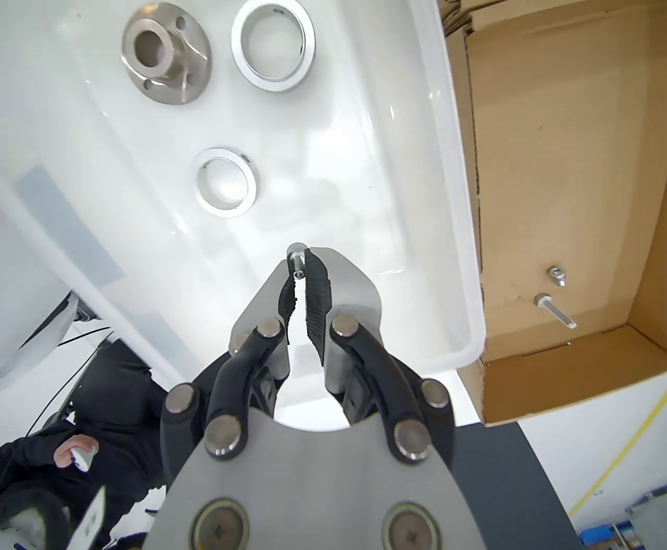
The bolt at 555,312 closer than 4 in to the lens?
Nope
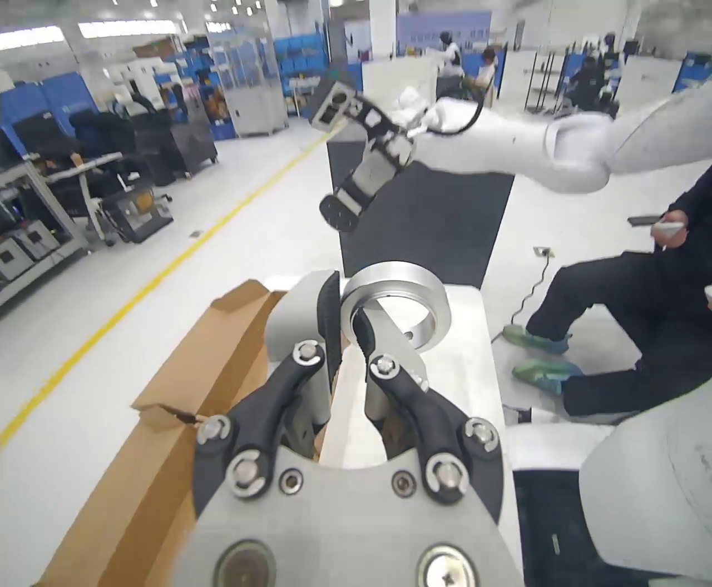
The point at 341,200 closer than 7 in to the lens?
Nope
